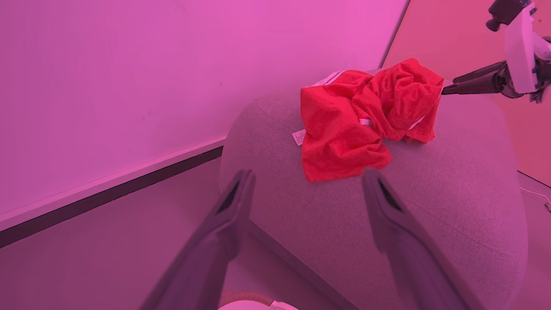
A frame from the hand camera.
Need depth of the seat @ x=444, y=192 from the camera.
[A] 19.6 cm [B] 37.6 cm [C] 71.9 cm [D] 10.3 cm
B
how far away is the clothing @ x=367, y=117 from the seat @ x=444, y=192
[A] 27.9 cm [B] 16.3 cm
B
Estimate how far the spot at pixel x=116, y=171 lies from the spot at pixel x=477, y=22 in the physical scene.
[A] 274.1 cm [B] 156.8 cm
B
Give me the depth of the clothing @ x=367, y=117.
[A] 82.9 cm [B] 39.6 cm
B
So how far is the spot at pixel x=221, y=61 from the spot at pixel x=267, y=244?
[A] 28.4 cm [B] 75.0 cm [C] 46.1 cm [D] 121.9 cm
C
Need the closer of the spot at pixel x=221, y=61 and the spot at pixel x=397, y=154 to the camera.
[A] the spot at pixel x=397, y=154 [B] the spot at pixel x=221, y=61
A
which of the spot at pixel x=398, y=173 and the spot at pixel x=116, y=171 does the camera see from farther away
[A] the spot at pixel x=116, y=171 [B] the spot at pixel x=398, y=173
A
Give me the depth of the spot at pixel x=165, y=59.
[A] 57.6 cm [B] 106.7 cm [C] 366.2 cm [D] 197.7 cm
A
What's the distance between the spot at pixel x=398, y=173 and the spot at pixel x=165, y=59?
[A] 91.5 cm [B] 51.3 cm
B
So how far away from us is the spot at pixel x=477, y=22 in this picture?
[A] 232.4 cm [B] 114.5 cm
B
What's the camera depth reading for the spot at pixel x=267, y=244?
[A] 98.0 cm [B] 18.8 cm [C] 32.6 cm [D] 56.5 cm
D
